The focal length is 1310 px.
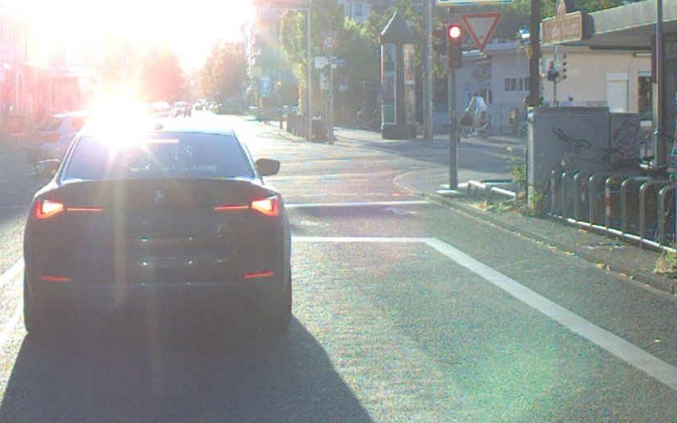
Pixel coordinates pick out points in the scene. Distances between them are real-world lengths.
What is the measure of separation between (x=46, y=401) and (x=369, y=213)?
1318 centimetres

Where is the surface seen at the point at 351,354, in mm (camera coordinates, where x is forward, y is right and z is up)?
(8496, 78, -868)

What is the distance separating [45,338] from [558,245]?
810 centimetres

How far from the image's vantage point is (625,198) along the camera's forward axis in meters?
18.8

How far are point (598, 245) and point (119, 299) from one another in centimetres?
769

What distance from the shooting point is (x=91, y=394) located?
7.17 m

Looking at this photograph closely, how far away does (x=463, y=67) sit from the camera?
72.2 m

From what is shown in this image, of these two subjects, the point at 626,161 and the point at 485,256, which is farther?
the point at 626,161

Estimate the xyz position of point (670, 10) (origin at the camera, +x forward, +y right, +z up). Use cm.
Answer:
(2189, 556, 321)

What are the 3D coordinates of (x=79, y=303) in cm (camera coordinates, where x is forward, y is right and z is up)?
(845, -167, -56)

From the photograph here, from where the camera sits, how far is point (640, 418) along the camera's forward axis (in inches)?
273

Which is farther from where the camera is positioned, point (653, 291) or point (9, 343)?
point (653, 291)

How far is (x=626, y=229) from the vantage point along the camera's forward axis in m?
15.2

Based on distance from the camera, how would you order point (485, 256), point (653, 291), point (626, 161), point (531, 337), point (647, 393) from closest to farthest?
point (647, 393)
point (531, 337)
point (653, 291)
point (485, 256)
point (626, 161)

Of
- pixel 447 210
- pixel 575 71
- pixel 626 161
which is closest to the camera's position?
pixel 626 161

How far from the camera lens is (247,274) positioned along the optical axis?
816cm

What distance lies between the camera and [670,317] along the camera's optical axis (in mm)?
10230

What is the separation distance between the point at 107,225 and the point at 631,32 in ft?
66.8

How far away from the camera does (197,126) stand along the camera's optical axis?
9.28 m

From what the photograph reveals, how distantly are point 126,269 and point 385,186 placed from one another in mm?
18718

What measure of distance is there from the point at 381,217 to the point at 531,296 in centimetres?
790

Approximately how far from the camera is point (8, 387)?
23.9ft

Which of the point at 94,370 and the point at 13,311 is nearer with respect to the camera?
the point at 94,370
